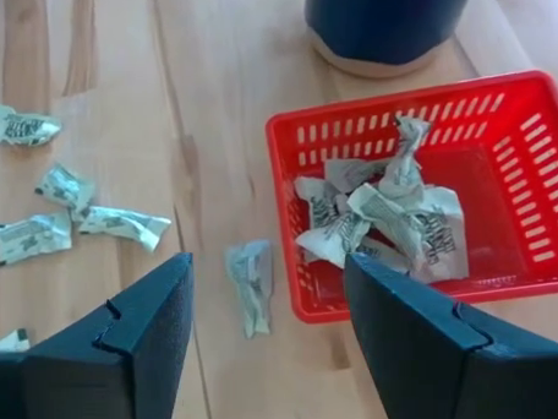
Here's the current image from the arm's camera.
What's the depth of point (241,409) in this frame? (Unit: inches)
About 9.0 in
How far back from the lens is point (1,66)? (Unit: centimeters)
About 31.8 cm
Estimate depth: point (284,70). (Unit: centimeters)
About 30.0 cm
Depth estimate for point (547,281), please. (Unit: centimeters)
About 19.6 cm
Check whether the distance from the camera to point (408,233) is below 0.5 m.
Yes
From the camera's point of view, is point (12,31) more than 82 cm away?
No
